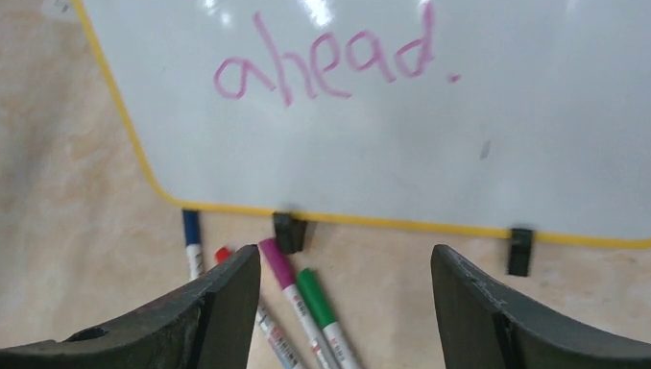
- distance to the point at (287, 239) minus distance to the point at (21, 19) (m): -0.227
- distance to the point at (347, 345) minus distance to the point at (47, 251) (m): -0.123
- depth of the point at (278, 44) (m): 0.230
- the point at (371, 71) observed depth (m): 0.217
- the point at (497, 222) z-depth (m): 0.233
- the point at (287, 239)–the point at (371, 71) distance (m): 0.125
